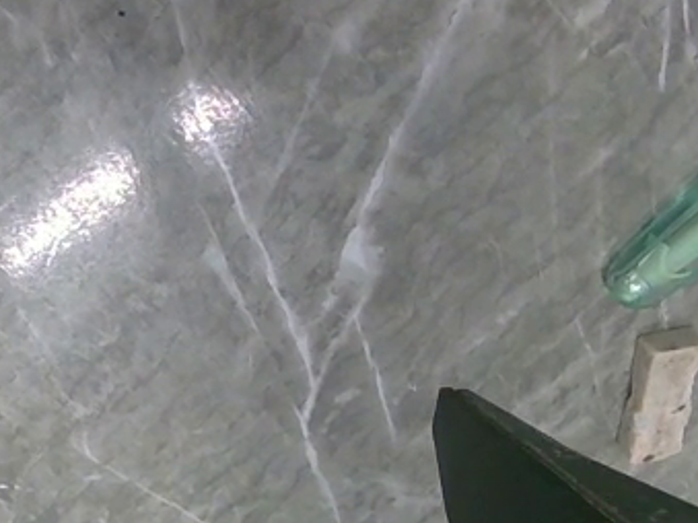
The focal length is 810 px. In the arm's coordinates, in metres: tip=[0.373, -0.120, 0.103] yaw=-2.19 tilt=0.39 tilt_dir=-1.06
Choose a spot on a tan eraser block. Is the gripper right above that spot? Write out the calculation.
Tan eraser block: at (666, 361)
Where the gripper would land: (162, 206)
Gap right in the image ≈ 0.171 m
Gap up in the image ≈ -0.066 m
Image right, in the arm's axes = (cos(yaw), sin(yaw)) = (cos(-2.19), sin(-2.19)) = (-0.580, -0.814)
Image up, in the arm's axes = (-sin(yaw), cos(yaw)) = (0.814, -0.580)
Move = gap right × image right + gap up × image up = 0.171 × (-0.580, -0.814) + (-0.066) × (0.814, -0.580) = (-0.153, -0.101) m
Target = tip + move = (0.373, -0.120) + (-0.153, -0.101) = (0.220, -0.221) m
Length of the move = √((-0.153)² + (-0.101)²) = 0.183 m
Lined up (within 0.02 m)? 0.183 ≥ 0.02, so no
